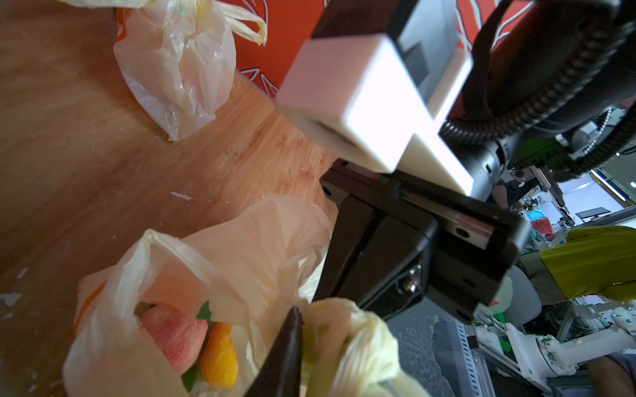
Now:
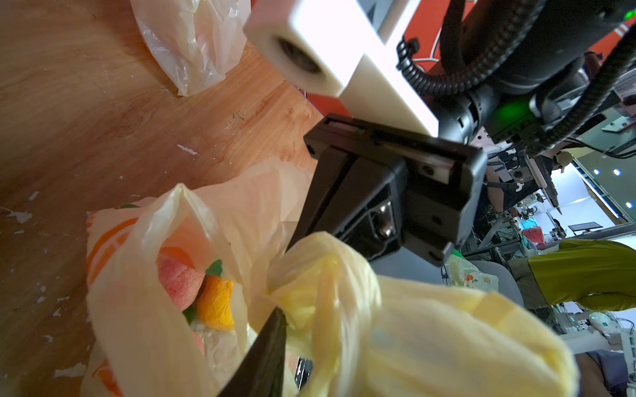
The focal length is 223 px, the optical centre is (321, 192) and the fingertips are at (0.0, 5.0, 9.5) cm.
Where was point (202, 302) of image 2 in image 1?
[205, 361]
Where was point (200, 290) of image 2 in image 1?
[202, 348]
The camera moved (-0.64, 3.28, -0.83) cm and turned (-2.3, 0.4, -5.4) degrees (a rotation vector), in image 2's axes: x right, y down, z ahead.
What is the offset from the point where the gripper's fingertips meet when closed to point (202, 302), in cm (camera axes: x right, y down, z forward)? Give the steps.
Match in image 1: (205, 361)
Lens distortion: small, but non-square pixels can throw off triangulation
Estimated depth ~ 26.5 cm
Right of the camera ~ -14.2 cm
Down from the camera ~ 12.3 cm
From the fingertips = (right, down, depth) - fingertips = (-14.2, 12.3, 26.5) - (0.0, 5.0, 9.5) = (-14.2, 7.3, 17.0) cm
Between the fingers? no
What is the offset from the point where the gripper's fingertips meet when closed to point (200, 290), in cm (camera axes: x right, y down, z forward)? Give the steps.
Match in image 1: (202, 348)
Lens distortion: small, but non-square pixels can throw off triangulation
Estimated depth ~ 27.1 cm
Right of the camera ~ -14.8 cm
Down from the camera ~ 11.3 cm
From the fingertips = (right, down, depth) - fingertips = (-14.8, 11.3, 27.1) - (0.0, 5.0, 9.5) = (-14.8, 6.3, 17.6) cm
Between the fingers? no
